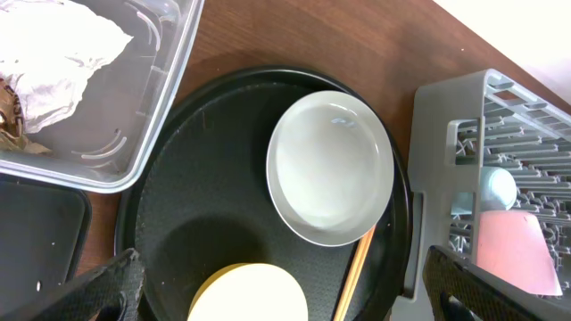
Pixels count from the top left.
1. how far away is the white napkin @ (53,53) from the camera in this shot
(in millimetres) Roughly is fine. Just the number.
221
2. Depth to the spot at (509,76), please. (in millimetres) Roughly is fine. Just the number.
598
3. Estimate the distance between the camera and the spot at (414,273). (in millimetres) Roughly is fine. Just the number.
389
4. What distance is the spot at (492,95) from the camera at, in millimetres? Roughly is fine. Just the number.
416
